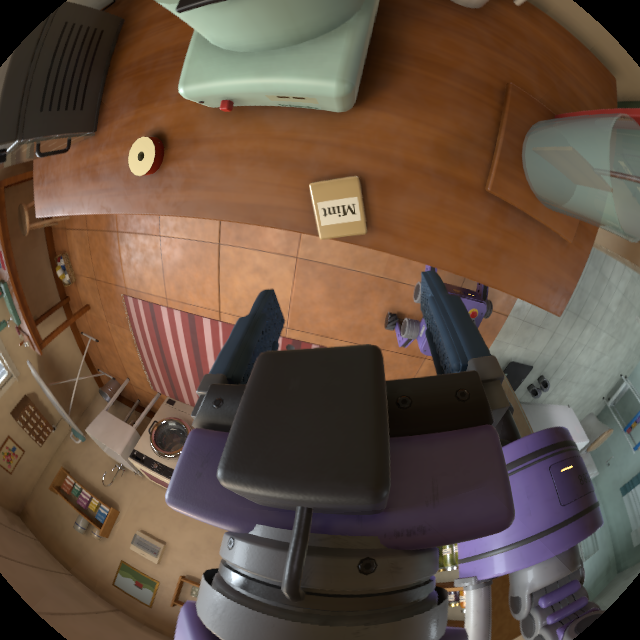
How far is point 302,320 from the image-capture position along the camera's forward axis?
1467 mm

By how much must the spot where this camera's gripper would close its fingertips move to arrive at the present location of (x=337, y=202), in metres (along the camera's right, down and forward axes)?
(0.006, -0.146, 0.153)

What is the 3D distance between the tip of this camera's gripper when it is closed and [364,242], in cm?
21.9

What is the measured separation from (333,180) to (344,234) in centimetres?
7.9

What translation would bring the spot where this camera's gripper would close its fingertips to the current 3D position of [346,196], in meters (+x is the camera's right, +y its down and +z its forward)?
(0.018, -0.153, 0.147)

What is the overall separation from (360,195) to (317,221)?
71mm

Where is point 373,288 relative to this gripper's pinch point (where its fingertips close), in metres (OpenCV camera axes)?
(0.271, -0.156, 1.143)

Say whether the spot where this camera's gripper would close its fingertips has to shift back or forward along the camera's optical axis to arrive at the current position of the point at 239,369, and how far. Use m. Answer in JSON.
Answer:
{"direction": "back", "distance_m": 0.052}

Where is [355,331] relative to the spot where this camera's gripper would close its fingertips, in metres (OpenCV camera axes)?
(0.194, 0.083, 1.304)

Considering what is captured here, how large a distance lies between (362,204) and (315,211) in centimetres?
6.6

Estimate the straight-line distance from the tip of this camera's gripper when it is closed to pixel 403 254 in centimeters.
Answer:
23.4

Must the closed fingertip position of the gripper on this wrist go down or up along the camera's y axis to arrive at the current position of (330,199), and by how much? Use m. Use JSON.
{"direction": "up", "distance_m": 0.150}

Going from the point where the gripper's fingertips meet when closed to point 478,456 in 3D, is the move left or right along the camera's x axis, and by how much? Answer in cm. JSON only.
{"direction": "right", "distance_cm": 2.0}

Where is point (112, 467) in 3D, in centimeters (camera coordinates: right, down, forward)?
(-236.5, 168.1, 172.0)

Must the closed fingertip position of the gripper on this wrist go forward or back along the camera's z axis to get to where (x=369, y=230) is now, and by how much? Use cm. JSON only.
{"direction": "forward", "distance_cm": 17.9}

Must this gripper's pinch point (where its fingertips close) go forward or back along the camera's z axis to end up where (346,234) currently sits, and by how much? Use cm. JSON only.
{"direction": "forward", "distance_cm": 17.6}

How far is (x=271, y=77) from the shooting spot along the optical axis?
162 millimetres

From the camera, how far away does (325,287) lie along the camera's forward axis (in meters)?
1.334

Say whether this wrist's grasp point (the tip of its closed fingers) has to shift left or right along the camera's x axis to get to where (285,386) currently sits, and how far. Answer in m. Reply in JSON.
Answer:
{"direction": "left", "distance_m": 0.026}

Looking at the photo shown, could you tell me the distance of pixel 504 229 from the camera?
0.964 feet
